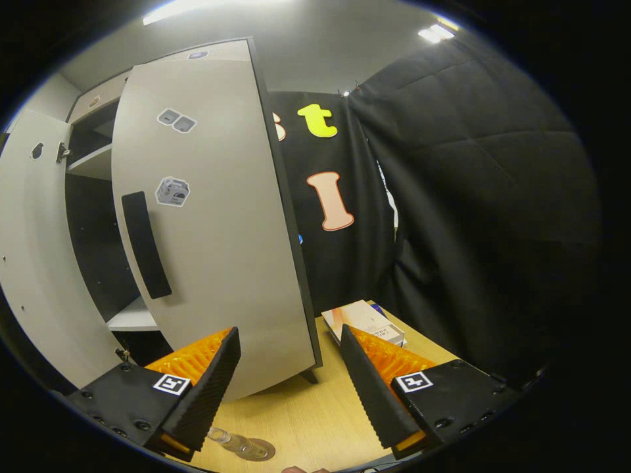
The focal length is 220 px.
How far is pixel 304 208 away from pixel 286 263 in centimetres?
58.6

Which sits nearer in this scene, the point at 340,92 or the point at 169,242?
the point at 169,242

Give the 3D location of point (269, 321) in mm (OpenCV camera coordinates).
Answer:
(-77, 168, 326)

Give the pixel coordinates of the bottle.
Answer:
(228,439)

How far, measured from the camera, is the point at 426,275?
0.847m

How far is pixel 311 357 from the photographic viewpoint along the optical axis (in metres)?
0.392

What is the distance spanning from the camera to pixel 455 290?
68.1cm

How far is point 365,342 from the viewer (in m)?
0.114

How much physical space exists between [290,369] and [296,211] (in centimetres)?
68.2

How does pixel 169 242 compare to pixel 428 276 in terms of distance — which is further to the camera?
pixel 428 276

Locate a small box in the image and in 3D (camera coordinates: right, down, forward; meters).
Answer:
(363, 320), at (0.160, 0.300, 0.605)

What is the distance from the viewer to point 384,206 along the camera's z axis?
102.5 centimetres

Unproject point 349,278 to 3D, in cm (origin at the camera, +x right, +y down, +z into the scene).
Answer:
(16.8, 22.8, 98.3)

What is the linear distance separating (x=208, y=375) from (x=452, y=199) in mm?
850

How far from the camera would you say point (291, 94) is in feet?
2.997

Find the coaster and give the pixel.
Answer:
[270, 450]

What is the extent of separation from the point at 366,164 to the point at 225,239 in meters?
0.947

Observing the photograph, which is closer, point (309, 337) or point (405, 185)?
point (309, 337)

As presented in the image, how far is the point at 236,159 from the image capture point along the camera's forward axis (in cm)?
27.9

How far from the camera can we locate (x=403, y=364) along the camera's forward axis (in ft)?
0.276
